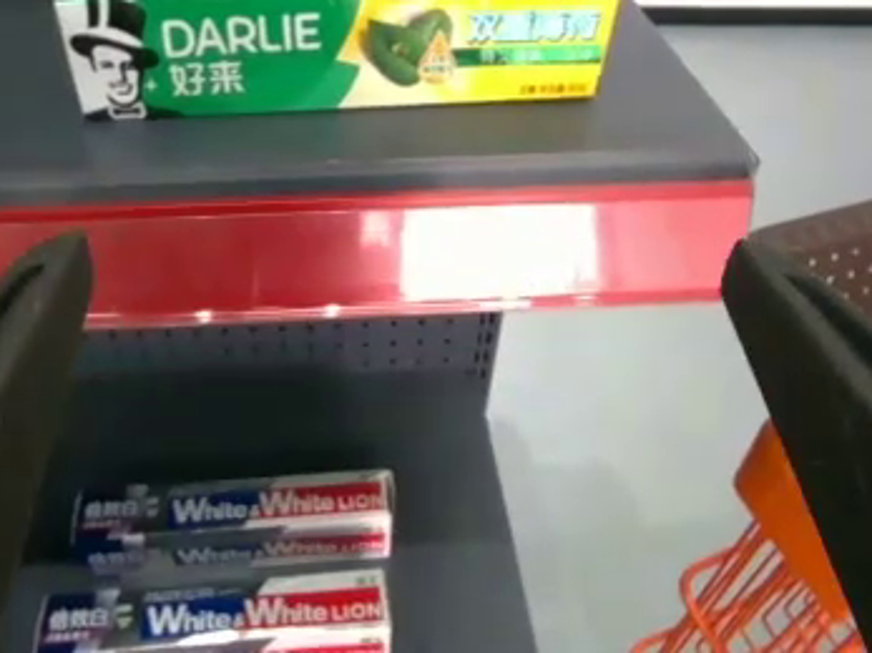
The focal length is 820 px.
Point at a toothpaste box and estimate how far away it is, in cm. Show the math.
Pixel: (295, 624)
Endpoints: (37, 644), (388, 614)
Size in the image = √((388 − 37)² + (644 − 614)²) = 352 px
Real size ≈ 24.1 cm
Distance = focal length × real size ÷ size in the image = 820 × 24.1 ÷ 352 = 56.1 cm
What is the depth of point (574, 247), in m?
0.276
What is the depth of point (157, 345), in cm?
72.7
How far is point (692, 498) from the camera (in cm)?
129.4
